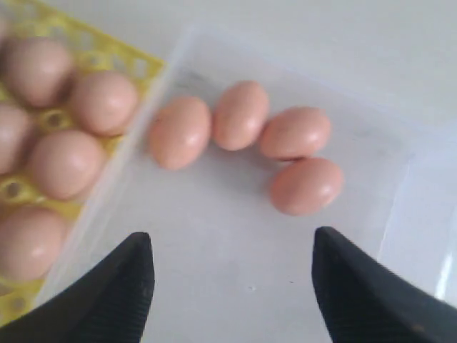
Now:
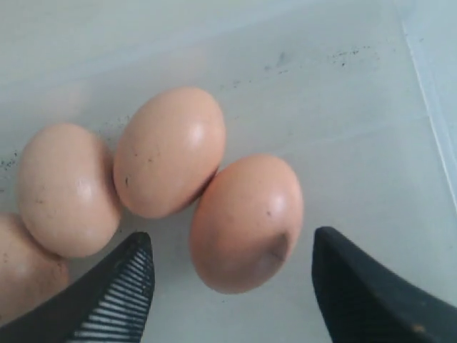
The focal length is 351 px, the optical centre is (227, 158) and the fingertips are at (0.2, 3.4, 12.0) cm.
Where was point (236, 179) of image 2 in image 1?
[319, 165]
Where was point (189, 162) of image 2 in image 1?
[300, 145]
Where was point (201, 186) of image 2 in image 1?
[295, 157]
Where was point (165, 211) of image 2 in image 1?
[273, 156]
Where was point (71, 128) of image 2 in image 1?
[261, 91]
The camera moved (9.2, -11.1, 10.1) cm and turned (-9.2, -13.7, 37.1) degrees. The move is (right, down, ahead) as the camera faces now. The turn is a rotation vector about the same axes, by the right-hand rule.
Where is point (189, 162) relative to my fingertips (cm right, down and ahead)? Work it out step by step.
Same point in image 1: (300, 145)
Lens distortion: small
With the camera's turn undone = (300, 145) rotated by (9.2, 13.7, -37.1) degrees = (347, 14)
Disparity in x = 347 − 189 = 158 px
Pixels from centre = 347 − 227 = 120 px
Depth = (focal length × move right − pixels from centre × move ahead) / disparity = (351 × 9.2 − 120 × 10.1) / 158 = (3229.2 − 1212) / 158 = 2017.2 / 158 = 12.8 cm
Right of the camera = (x − centre x) × depth / focal length = (189 − 227) × 12.8 / 351 = -1.4 cm
Down from the camera = (y − centre y) × depth / focal length = (162 − 158) × 12.8 / 351 = 0.1 cm
From the fingertips = (right, down, depth) − fingertips = (-1.4, 0.1, 12.8) − (0.2, 3.4, 12.0) = (-1.6, -3.3, 0.8) cm
Would the fingertips close on that exact spot? no
